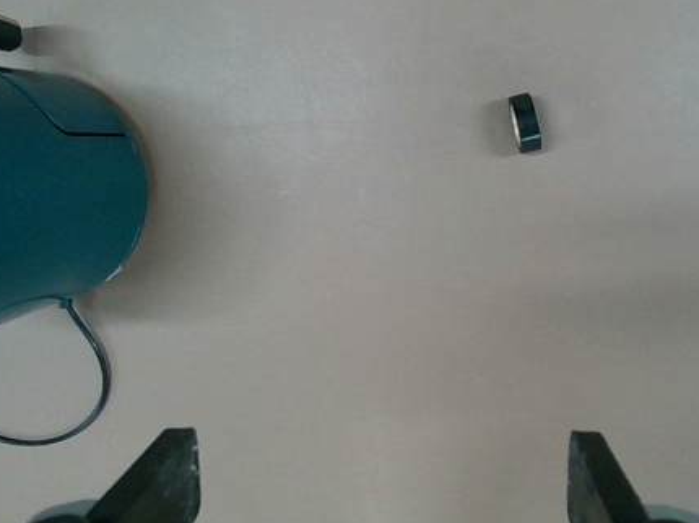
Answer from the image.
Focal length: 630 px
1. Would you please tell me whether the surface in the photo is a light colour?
Yes, the surface is a light greyish-beige.
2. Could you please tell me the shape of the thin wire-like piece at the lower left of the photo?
It is curved into a rounded loop.
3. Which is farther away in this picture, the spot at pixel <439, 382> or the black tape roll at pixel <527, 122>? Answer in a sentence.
The spot at pixel <439, 382> is more distant.
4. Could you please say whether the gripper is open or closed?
The gripper is open, with its two fingers far apart.
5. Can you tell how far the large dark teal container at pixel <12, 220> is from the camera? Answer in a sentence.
I'd say 466 mm.
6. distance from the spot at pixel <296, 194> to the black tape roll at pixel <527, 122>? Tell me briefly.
Somewhere around 237 mm.
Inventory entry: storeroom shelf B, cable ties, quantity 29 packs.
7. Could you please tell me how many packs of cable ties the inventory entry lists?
The entry lists 29 packs of cable ties.
